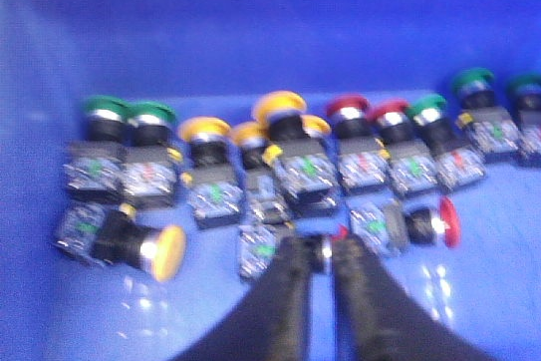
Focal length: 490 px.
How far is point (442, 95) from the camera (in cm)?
43.6
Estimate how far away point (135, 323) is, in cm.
32.4
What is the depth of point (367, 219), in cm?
35.4
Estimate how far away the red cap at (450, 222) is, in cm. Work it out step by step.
Physical size: about 3.6 cm
Opposite edges: (446, 196), (454, 246)
Apparent size = sqrt((454 - 446)^2 + (246 - 196)^2) = 51 px
Depth = focal length * physical size / apparent size = 490 * 3.6 / 51 = 34.6 cm
